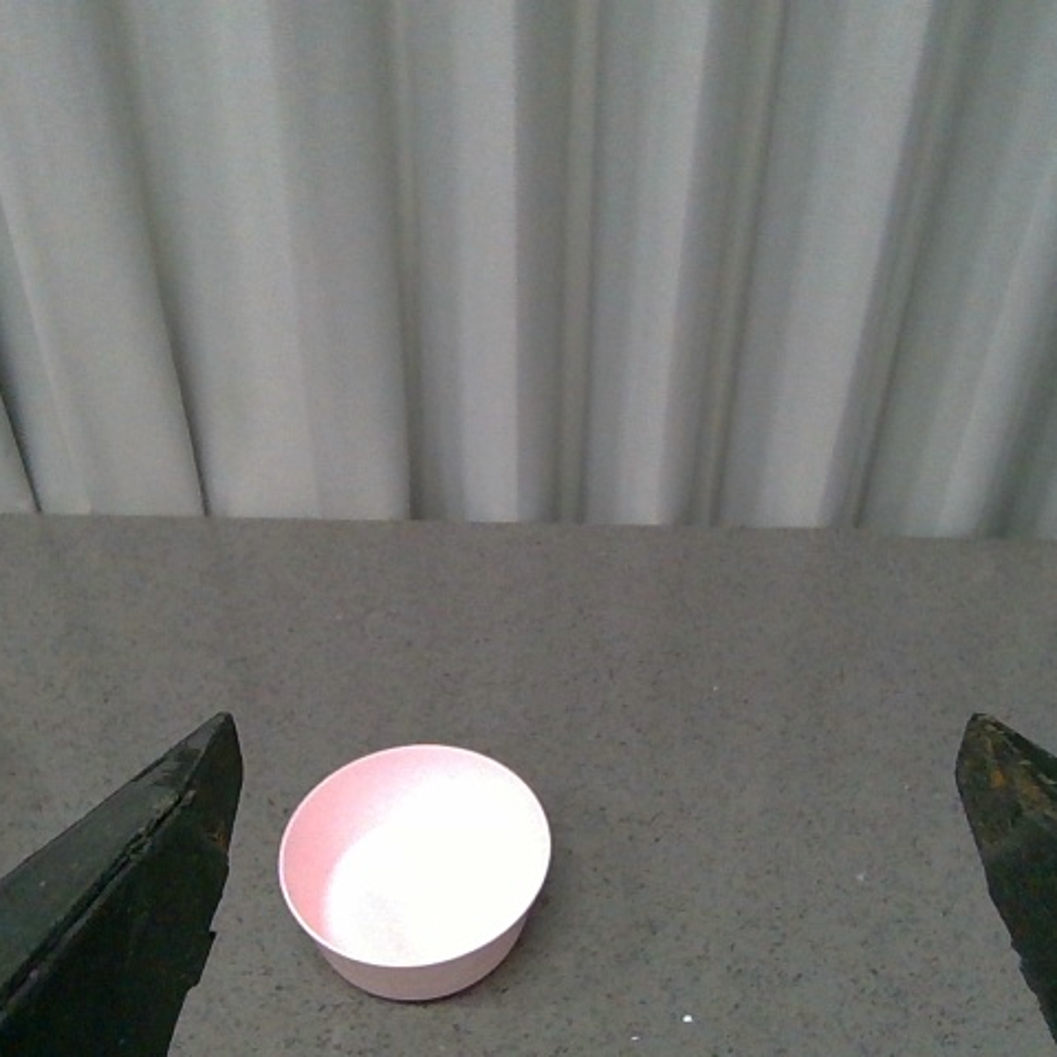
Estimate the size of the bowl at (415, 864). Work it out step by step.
True size ≈ 12.3 cm
Opposite edges: (326, 957), (511, 772)
Size in the image = √((511 − 326)² + (957 − 772)²) = 262 px
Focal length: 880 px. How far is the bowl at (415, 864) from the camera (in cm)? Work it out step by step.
Depth = focal length × true size / size in the image = 880 × 12.3 / 262 = 41.3 cm
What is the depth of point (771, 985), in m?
0.384
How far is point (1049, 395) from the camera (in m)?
0.709
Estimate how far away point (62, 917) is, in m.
0.068
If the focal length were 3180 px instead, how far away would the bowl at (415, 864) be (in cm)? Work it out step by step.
Depth = focal length × true size / size in the image = 3180 × 12.3 / 262 = 149.3 cm
